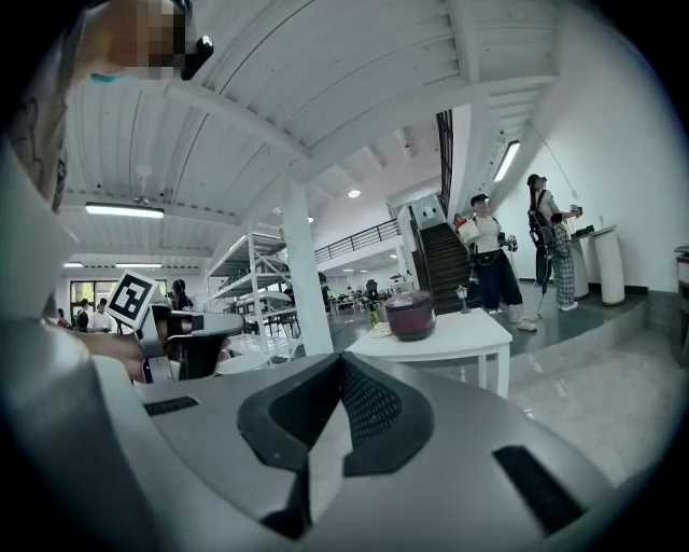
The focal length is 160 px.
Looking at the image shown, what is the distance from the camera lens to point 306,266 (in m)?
1.863

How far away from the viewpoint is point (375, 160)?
6.449 meters

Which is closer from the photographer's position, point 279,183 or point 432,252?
point 279,183

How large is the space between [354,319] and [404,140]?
700.6 centimetres

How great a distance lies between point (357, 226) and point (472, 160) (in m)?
6.386

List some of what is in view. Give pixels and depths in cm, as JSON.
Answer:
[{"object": "table", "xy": [465, 335], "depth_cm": 65.0}, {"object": "rice cooker", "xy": [410, 317], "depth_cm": 74.7}]

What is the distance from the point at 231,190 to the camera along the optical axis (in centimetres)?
205.2

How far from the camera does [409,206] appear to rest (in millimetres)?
6723

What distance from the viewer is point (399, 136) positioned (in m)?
5.023

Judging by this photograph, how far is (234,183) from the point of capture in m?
1.939

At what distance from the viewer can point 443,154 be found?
323.0 cm

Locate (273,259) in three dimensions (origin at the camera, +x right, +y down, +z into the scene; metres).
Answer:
(-0.826, -0.171, 1.831)

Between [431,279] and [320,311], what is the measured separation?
3023mm

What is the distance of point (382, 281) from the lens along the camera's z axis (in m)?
8.709

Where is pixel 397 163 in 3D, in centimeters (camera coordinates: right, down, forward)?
(261.4, -536.3, 681.4)

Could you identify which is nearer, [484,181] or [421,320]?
[421,320]

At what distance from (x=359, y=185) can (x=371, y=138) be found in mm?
7085
